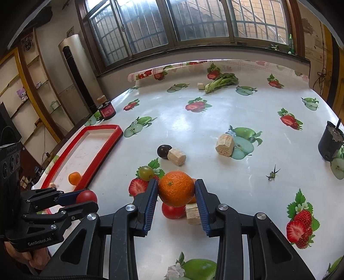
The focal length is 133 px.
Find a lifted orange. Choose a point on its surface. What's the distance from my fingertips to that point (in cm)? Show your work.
Where the fingertips would meet: at (176, 185), depth ≈ 12.9 cm
Lifted orange: at (176, 188), depth ≈ 11.5 cm
Forward = object depth − fingertip depth = 11.5 − 12.9 = -1.4 cm
Right of the fingertips ≈ 0.0 cm
Down from the fingertips ≈ -0.1 cm
Straight-line distance = √(forward² + right² + down²) = √((-1.4)² + 0.0² + (-0.1)²) = 1.4 cm
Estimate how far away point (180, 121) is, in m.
0.32
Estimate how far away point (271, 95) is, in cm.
33.0
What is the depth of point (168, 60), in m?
1.19
